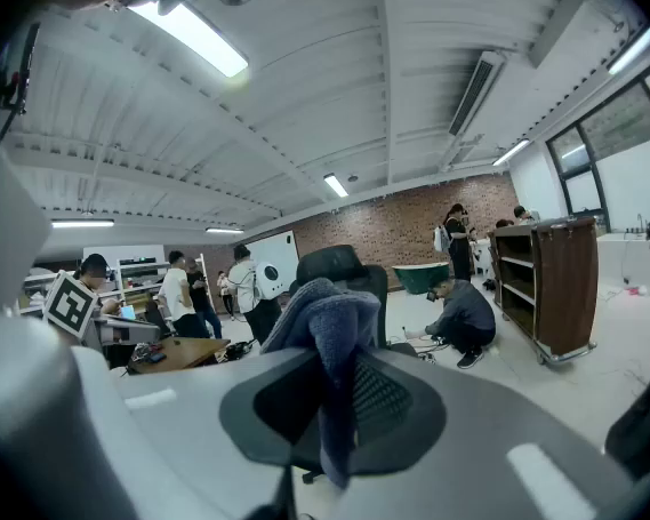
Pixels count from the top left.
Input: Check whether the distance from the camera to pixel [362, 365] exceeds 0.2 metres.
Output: No
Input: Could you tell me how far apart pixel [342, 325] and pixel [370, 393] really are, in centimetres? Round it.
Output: It's about 4 centimetres.
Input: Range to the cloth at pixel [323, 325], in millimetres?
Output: Its depth is about 93 millimetres.
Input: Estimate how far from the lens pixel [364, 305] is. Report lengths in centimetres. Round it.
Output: 10 centimetres or so.
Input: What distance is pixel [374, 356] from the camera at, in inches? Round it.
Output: I'd estimate 3 inches.
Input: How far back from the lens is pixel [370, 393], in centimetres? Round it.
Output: Roughly 7 centimetres from the viewpoint.
